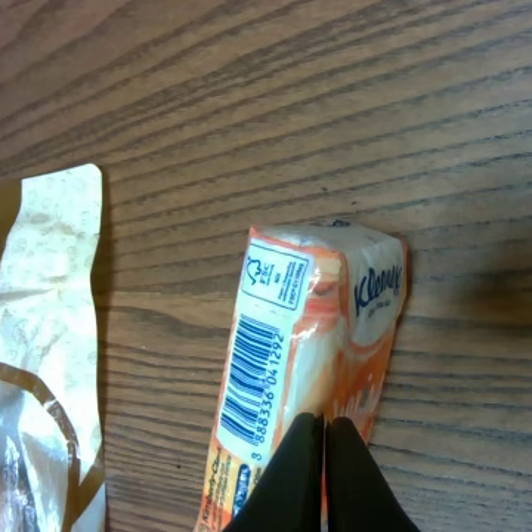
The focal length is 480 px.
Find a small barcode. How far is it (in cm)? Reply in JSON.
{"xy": [254, 339], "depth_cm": 9.9}
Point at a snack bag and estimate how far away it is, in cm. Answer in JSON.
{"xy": [321, 293], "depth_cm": 9.5}
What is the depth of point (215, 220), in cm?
16.5
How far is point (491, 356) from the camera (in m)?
0.13
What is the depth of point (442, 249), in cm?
13.7
